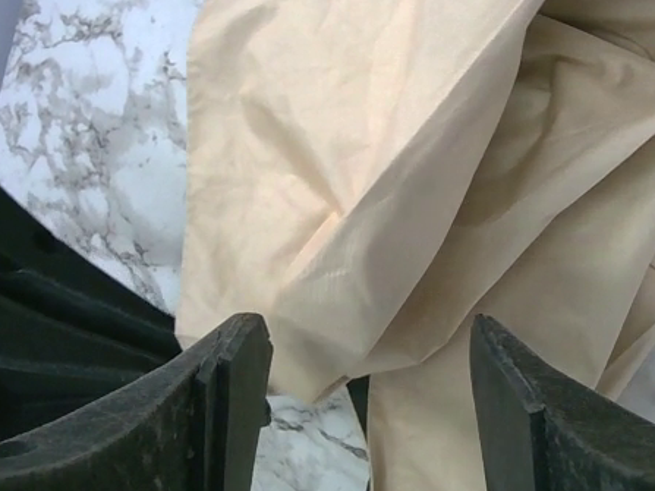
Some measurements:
Measured against the claw, the fabric seen at (465, 49) lies right.
From where the picture was taken, the fabric seen at (465, 49) is about 14 cm away.
